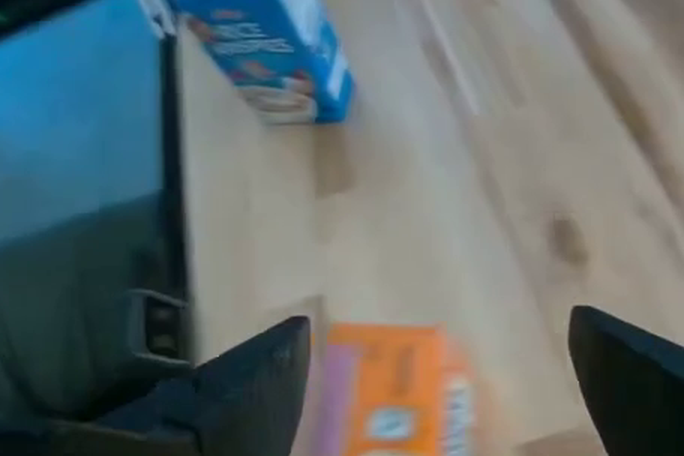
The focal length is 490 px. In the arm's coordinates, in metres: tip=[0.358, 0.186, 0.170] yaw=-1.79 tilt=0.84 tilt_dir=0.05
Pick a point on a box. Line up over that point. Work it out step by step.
Box: at (255, 18)
Where the gripper would land: (507, 413)
Gap right in the picture ≈ -0.117 m
Gap up in the picture ≈ 0.214 m
Picture right, in the arm's axes = (cos(yaw), sin(yaw)) = (cos(-1.79), sin(-1.79)) = (-0.217, -0.976)
Picture up, in the arm's axes = (-sin(yaw), cos(yaw)) = (0.976, -0.217)
Move = gap right · picture right + gap up · picture up = -0.117 · (-0.217, -0.976) + 0.214 · (0.976, -0.217) = (0.234, 0.068) m
Goal = tip + move = (0.358, 0.186) + (0.234, 0.068) = (0.592, 0.254) m
Length of the move = √(0.234² + 0.068²) = 0.244 m
Lined up before moving (within 0.02 m)? 0.244 ≥ 0.02, so no
